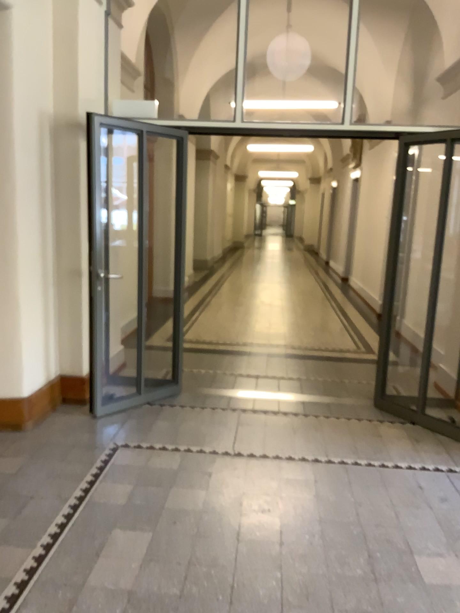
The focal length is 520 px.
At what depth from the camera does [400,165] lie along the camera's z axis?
3828 millimetres

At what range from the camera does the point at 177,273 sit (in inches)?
169

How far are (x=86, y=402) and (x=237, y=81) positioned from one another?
271 centimetres

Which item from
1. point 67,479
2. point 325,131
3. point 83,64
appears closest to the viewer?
point 67,479

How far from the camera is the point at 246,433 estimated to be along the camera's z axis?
141 inches

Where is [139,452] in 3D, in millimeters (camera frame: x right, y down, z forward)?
(-565, 958, 3250)

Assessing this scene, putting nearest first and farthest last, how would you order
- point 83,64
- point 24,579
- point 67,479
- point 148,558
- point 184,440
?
1. point 24,579
2. point 148,558
3. point 67,479
4. point 184,440
5. point 83,64

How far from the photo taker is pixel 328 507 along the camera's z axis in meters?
2.72

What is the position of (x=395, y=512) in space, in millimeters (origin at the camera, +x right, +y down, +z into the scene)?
(868, 1111, 2707)

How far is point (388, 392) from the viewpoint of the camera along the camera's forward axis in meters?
4.33

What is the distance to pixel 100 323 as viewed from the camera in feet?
11.9

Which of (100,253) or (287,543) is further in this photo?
(100,253)

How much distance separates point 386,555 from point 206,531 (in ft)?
2.73

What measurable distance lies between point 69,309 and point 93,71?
175 centimetres

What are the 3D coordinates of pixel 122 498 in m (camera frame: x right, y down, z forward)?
(-0.56, 1.05, 2.73)

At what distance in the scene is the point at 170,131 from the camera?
393cm

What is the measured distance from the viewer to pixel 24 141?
3.29 metres

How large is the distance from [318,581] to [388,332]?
7.60 ft

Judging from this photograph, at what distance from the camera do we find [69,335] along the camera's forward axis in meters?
3.94

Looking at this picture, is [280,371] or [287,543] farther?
[280,371]

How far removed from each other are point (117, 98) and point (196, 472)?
316 cm

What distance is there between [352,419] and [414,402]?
1.90ft
